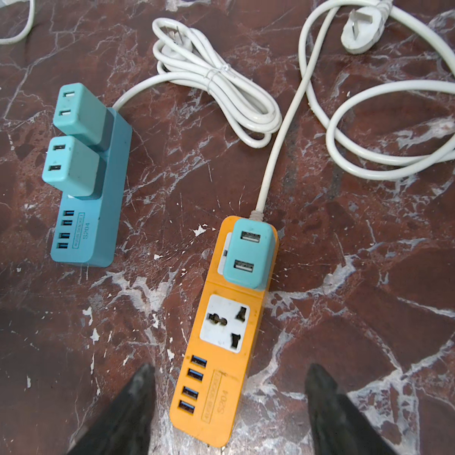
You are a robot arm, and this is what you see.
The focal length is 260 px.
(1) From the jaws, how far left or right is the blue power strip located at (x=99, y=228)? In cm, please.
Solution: Left 12.8 centimetres
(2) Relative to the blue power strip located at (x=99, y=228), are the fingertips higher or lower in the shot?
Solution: Lower
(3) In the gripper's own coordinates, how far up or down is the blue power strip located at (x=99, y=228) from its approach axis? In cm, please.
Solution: Down 2.4 centimetres
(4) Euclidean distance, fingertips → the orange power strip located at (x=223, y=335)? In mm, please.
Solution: 109 millimetres
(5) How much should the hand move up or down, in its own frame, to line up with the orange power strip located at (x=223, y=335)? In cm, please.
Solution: Down 7.1 centimetres
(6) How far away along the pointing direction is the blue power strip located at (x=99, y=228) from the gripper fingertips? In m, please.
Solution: 0.163 metres
